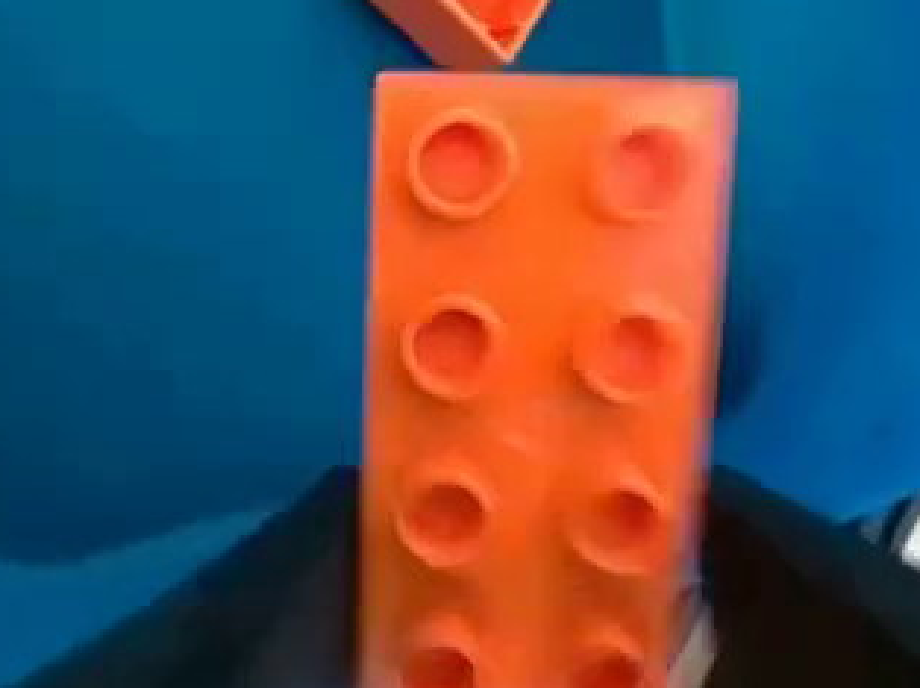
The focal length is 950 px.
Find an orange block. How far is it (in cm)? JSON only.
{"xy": [554, 177], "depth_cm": 9.0}
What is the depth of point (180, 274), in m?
0.166
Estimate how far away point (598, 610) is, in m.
0.097
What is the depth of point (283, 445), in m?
0.177
